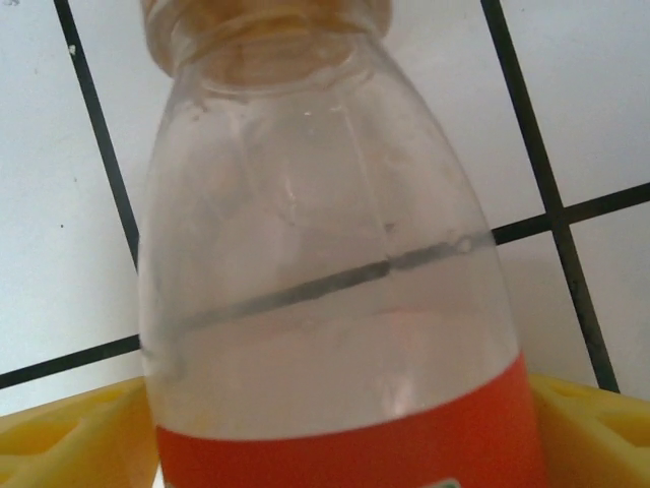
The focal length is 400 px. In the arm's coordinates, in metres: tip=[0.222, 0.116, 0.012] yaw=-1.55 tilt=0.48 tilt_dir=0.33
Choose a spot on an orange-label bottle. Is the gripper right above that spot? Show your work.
Orange-label bottle: at (335, 254)
Spot straight below the gripper: (333, 396)
Gap right in the image ~ 0.002 m
Gap up in the image ~ 0.033 m
Image right, in the arm's axes = (cos(yaw), sin(yaw)) = (cos(-1.55), sin(-1.55)) = (0.021, -1.000)
Image up, in the arm's axes = (-sin(yaw), cos(yaw)) = (1.000, 0.021)
Move = gap right * image right + gap up * image up = 0.002 * (0.021, -1.000) + 0.033 * (1.000, 0.021) = (0.033, -0.001) m
Target = tip + move = (0.222, 0.116) + (0.033, -0.001) = (0.255, 0.115) m
Distance to move = sqrt(0.033**2 + (-0.001)**2) = 0.033 m
Lined up (within 0.02 m)? 0.033 >= 0.02, so no
